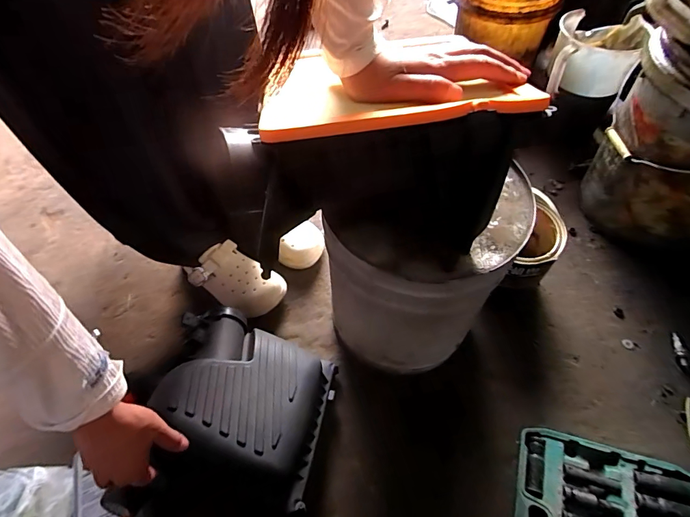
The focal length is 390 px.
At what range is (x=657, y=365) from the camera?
2.277 ft

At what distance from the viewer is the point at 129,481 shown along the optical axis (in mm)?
447

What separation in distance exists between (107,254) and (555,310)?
95.7cm

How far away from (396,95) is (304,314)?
1.716 feet

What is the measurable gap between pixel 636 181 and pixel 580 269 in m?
0.197

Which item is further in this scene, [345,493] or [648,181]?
[648,181]

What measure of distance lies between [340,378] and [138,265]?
50.1 cm

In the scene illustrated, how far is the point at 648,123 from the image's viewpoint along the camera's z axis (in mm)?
666

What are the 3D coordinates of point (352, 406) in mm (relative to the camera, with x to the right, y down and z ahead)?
(14, 259, 686)

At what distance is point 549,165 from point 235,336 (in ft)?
2.722

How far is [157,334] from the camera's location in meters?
0.781

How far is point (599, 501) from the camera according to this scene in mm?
561

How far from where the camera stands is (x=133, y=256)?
33.73 inches

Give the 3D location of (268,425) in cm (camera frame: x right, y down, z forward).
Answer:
(-10.2, 22.5, 52.9)

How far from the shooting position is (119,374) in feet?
1.227

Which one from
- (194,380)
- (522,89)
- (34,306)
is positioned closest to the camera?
(34,306)

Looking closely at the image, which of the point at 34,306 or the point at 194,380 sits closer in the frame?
the point at 34,306

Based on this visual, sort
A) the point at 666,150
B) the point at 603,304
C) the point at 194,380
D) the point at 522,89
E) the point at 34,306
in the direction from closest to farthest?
the point at 34,306
the point at 522,89
the point at 194,380
the point at 666,150
the point at 603,304

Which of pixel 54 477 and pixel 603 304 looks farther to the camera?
pixel 603 304

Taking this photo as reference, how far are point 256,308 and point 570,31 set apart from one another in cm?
92.9

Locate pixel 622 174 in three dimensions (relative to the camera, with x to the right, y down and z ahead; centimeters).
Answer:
(53.7, -16.3, 75.0)

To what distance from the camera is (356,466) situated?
25.00 inches

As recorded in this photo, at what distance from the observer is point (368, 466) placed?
25.07 inches
